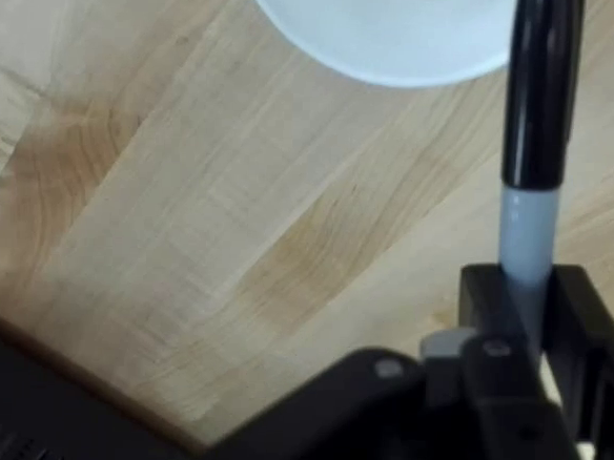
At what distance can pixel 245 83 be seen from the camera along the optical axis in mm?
345

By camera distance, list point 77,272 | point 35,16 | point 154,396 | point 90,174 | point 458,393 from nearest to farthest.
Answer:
point 458,393
point 35,16
point 90,174
point 77,272
point 154,396

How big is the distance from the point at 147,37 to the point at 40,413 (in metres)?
0.242

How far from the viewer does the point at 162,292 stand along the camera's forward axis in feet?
1.443

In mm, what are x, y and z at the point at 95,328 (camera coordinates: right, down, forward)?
(-124, 59, 473)

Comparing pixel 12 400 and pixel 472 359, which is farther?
pixel 12 400

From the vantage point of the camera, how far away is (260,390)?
468mm

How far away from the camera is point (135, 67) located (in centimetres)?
35.6

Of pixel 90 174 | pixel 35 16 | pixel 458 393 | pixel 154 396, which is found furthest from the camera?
pixel 154 396

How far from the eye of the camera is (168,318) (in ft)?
1.481

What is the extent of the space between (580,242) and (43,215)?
27.8 cm

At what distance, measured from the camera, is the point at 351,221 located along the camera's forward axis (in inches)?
14.75

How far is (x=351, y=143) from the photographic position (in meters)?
0.349

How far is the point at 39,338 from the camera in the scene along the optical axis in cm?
49.2

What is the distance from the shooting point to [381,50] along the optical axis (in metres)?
0.206

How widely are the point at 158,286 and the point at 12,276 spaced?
9.0 cm

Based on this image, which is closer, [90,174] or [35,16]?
[35,16]

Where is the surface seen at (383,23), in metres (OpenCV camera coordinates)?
(0.021, -0.056, 0.211)

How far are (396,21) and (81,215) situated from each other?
25.6cm

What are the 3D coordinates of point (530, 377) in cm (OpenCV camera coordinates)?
(3.4, 2.3, 11.5)

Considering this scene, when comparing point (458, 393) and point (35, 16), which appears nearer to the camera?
point (458, 393)

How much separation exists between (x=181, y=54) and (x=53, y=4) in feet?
0.191

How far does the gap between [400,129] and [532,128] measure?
198 millimetres
